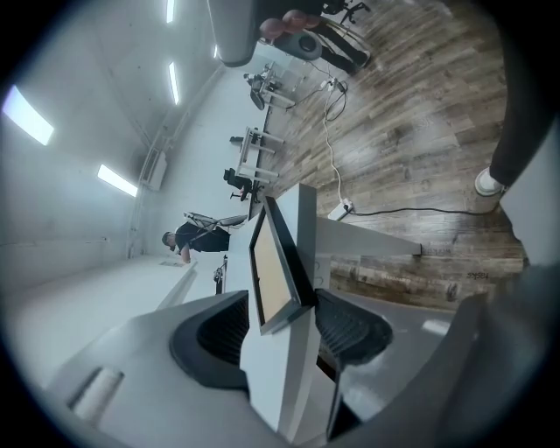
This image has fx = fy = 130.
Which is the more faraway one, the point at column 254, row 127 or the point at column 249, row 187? point at column 254, row 127
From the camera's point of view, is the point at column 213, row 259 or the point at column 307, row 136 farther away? point at column 213, row 259
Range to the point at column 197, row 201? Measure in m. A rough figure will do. 3.2
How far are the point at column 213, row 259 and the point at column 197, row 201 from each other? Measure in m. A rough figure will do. 1.6
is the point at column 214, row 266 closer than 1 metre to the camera no
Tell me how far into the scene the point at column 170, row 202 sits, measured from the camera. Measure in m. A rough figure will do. 2.9
